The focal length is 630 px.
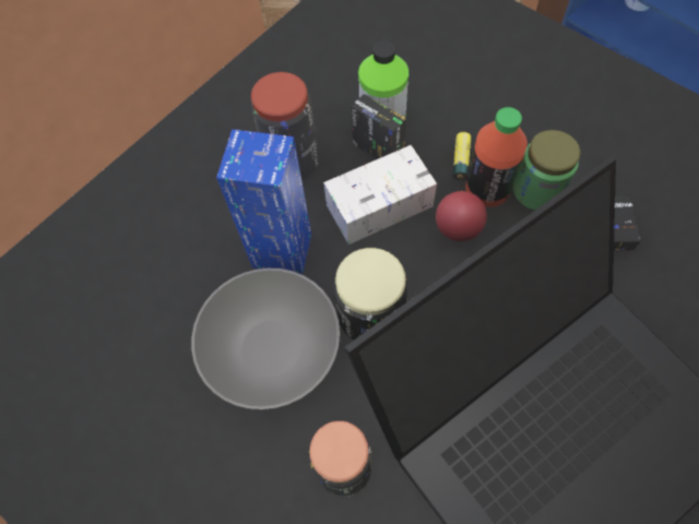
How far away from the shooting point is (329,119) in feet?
3.147

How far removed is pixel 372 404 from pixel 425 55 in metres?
0.613

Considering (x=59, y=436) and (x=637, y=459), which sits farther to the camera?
(x=59, y=436)

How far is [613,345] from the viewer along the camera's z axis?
773mm

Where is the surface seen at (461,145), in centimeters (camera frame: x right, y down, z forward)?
(16.1, -16.7, 90.4)

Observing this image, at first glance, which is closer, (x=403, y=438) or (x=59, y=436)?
(x=403, y=438)

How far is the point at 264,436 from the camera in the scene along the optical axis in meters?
0.752

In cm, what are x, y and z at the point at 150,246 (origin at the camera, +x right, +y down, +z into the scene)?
(-27.7, -2.2, 87.2)

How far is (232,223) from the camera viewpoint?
0.884 m

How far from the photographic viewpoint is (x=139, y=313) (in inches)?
32.59

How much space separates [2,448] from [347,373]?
1.395ft

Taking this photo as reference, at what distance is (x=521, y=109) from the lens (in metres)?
0.954

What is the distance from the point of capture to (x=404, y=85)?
86.8 cm

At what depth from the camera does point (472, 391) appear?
73.3 centimetres

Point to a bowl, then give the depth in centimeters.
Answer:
[265,338], 80.2 centimeters

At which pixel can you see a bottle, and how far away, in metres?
(384,78), 0.848 metres

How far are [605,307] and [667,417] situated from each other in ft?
0.482

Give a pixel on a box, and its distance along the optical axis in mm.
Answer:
(377, 128), 859 mm

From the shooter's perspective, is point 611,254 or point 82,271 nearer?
point 611,254

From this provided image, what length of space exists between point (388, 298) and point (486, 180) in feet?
0.778
